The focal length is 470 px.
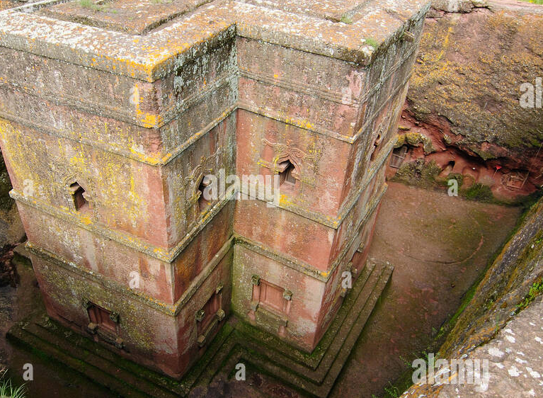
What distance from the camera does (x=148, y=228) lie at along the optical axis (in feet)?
22.8

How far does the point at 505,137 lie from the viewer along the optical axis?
1451cm

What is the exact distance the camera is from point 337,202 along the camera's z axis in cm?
775

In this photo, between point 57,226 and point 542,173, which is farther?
point 542,173

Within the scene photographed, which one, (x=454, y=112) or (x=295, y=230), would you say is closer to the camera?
(x=295, y=230)

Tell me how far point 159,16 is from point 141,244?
3.37m

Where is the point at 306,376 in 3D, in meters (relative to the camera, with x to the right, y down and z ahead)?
(0.68, 3.55, 9.36)

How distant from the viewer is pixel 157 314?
796cm

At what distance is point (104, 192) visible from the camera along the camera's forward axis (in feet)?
22.9

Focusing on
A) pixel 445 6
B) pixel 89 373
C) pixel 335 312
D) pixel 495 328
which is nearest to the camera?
pixel 495 328

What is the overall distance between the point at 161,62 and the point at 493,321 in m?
4.56

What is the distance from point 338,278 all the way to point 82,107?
585 cm

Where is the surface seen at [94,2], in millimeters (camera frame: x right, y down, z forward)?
(-2745, -3022, 7313)

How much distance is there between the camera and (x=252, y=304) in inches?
387

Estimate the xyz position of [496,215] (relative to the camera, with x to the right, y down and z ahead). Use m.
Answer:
(6.76, 0.54, 14.78)

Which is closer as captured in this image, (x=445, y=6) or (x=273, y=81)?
(x=273, y=81)

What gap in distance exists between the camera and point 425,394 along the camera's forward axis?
12.5 ft

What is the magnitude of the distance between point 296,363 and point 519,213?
364 inches

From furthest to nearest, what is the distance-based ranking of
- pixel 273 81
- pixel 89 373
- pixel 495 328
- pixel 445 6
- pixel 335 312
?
pixel 445 6
pixel 335 312
pixel 89 373
pixel 273 81
pixel 495 328

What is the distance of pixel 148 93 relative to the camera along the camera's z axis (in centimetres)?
572

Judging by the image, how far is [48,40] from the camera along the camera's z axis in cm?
594

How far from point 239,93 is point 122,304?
4.21 m

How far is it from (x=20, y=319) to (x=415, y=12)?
9.90 meters
